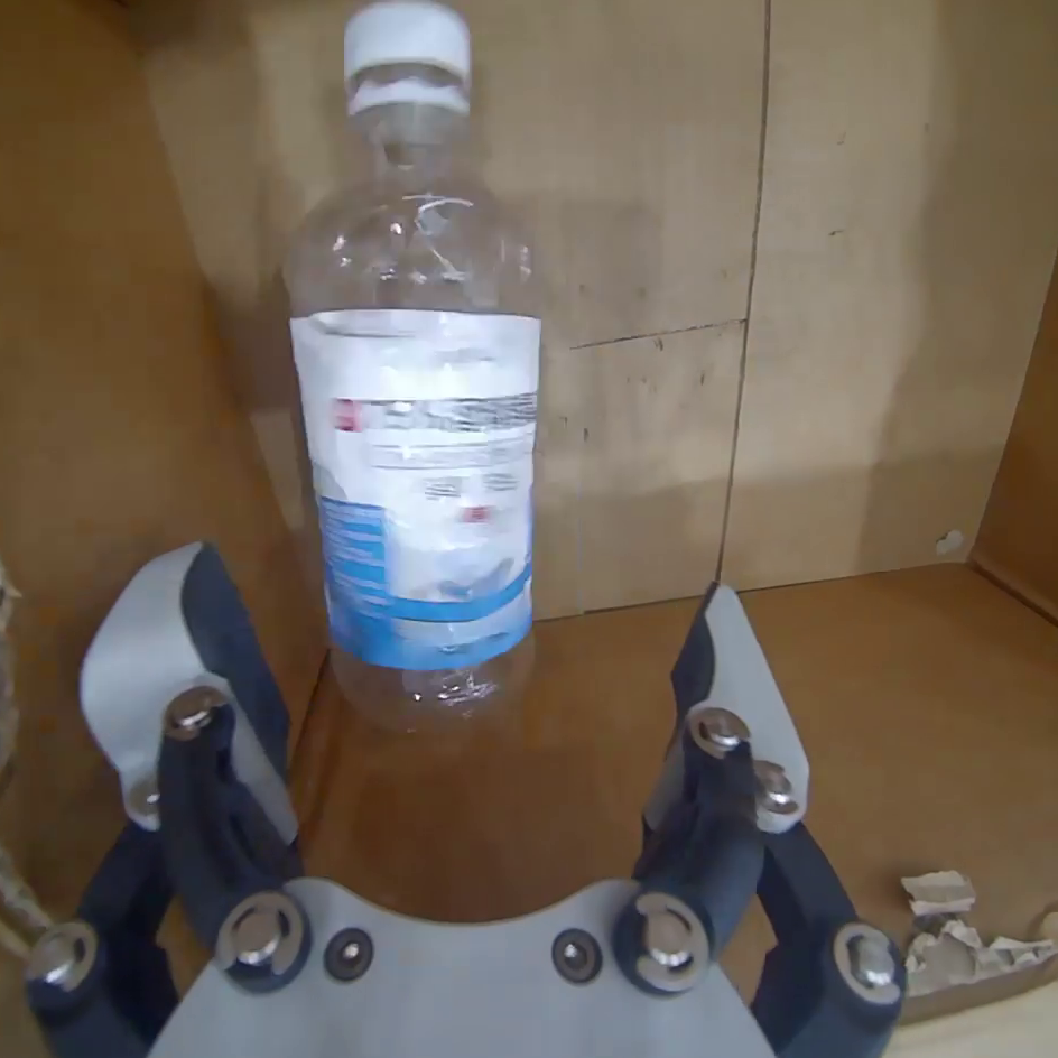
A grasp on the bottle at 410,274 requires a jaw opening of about 2.5 inches.
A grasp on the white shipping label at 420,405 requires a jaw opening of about 2.4 inches.
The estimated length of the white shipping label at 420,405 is 3.8 inches.
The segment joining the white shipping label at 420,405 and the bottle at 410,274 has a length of 1.2 inches.
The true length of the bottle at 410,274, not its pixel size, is 7.2 inches.
